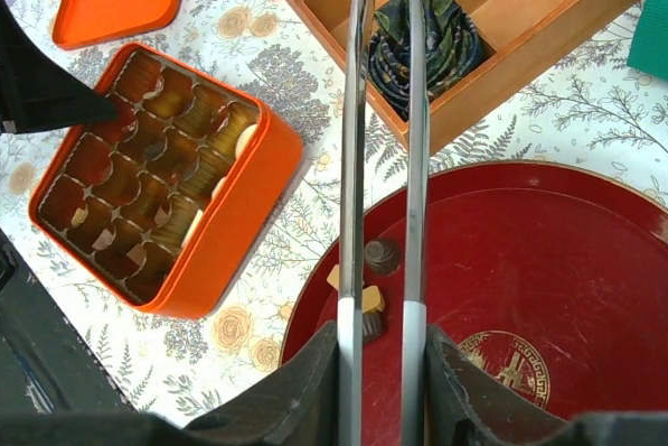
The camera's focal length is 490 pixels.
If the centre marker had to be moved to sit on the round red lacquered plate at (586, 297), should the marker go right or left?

right

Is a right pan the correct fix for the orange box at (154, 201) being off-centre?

no

